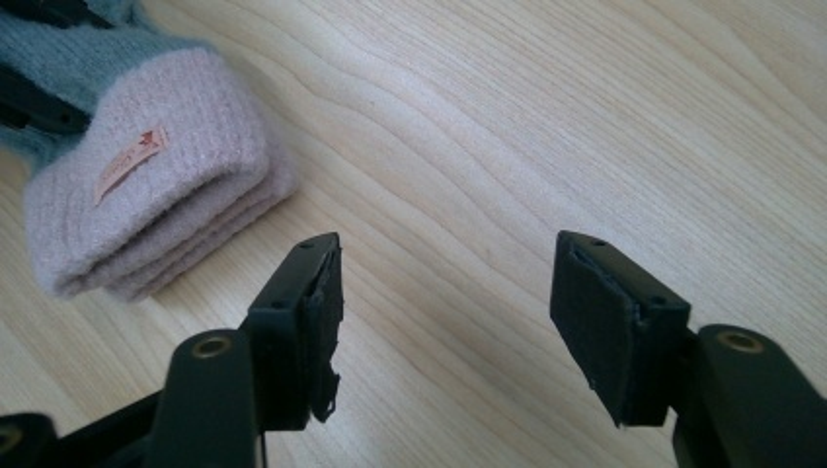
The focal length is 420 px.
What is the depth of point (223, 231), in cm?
15.7
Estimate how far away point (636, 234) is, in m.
0.154
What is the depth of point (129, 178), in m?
0.126
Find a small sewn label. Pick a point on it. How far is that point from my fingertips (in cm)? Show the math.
Where the fingertips would meet: at (446, 266), depth ~ 11.2 cm
Small sewn label: at (151, 143), depth ~ 12.8 cm
Forward = object depth - fingertip depth = 12.8 - 11.2 = 1.6 cm
Right of the fingertips ~ -8.8 cm
Down from the fingertips ~ -3.6 cm
Straight-line distance = sqrt(forward**2 + right**2 + down**2) = sqrt(1.6**2 + (-8.8)**2 + (-3.6)**2) = 9.6 cm
